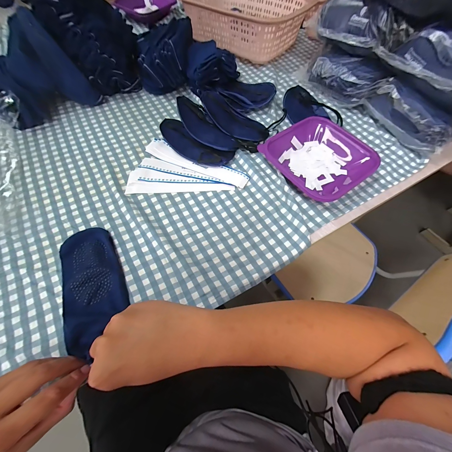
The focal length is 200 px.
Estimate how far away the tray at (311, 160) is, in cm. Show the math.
Endpoints: (289, 126), (355, 186)
Actual size ≈ 18.2 cm
Apparent size = √((355 - 289)² + (186 - 126)²) = 89 px
Distance from the camera = focal length × actual size / apparent size = 200 × 18.2 / 89 = 40.9 cm
